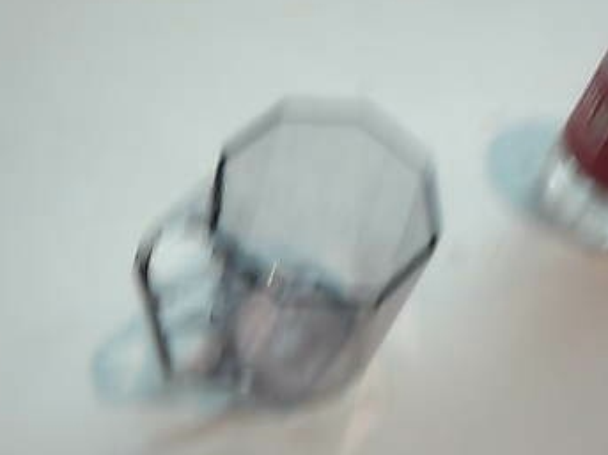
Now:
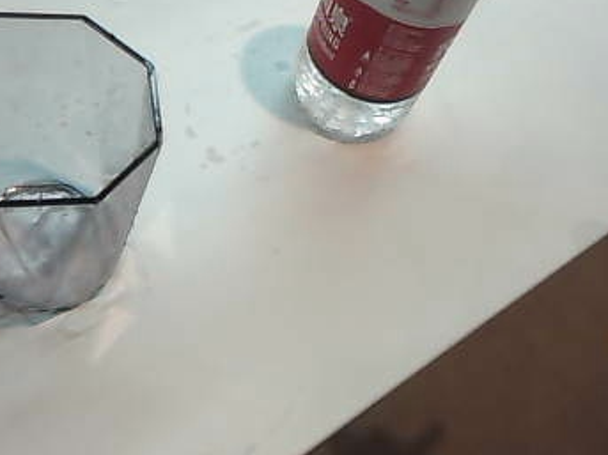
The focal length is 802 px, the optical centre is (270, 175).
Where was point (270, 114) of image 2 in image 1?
[515, 213]
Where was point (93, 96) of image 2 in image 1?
[354, 194]
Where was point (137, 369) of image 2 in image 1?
out of view
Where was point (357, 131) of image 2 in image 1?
out of view
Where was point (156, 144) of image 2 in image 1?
[431, 249]
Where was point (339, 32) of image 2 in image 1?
[604, 132]
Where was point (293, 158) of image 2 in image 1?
[541, 261]
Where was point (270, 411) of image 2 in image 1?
out of view
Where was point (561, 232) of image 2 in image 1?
out of view
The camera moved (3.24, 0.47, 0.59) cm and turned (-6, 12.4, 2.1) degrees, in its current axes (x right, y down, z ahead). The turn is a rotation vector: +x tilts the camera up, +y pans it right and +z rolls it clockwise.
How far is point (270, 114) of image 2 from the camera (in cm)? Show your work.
Match in image 1: (515, 213)
Lens distortion: small
Corrected for the turn = (515, 213) rotated by (6, -12.4, -2.1) degrees = (334, 123)
Parallax in x = 334 - 270 = 64 px
Pixels from centre = 334 - 270 = 64 px
Depth = (focal length · move right - pixels from centre · move ahead) / parallax = (802 · 3.24 - 64 · 0.59) / 64 = (2598.48 - 37.76) / 64 = 2560.72 / 64 = 40.0 cm
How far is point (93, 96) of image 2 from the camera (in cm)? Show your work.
Match in image 1: (354, 194)
Lens distortion: small
Corrected for the turn = (354, 194) rotated by (6, -12.4, -2.1) degrees = (179, 110)
Parallax in x = 179 - 93 = 86 px
Pixels from centre = 179 - 270 = -91 px
Depth = (focal length · move right - pixels from centre · move ahead) / parallax = (802 · 3.24 - (-91) · 0.59) / 86 = (2598.48 - (-53.69)) / 86 = 2652.17 / 86 = 30.8 cm
